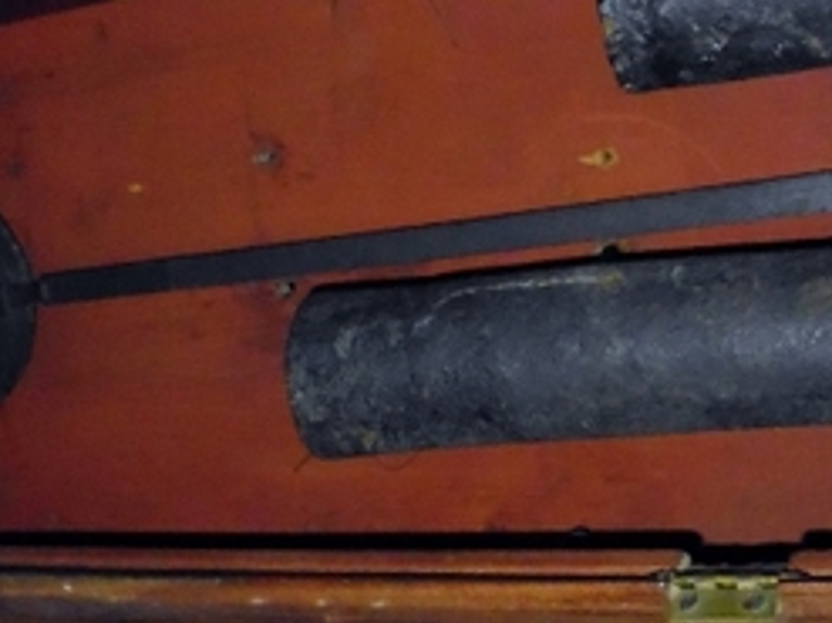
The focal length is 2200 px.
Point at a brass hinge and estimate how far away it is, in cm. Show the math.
Location: (722, 597)
Endpoints: (668, 597), (776, 597)
Apparent size = 776 - 668 = 108 px
Physical size ≈ 4.3 cm
Distance from the camera = focal length * physical size / apparent size = 2200 * 4.3 / 108 = 87.6 cm
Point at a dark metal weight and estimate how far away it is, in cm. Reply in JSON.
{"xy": [618, 348], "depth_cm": 90.3}
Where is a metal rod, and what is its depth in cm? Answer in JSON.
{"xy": [533, 227], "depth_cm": 97.2}
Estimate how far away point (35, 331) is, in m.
1.121
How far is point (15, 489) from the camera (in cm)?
114.2
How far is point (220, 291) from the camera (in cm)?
107.1
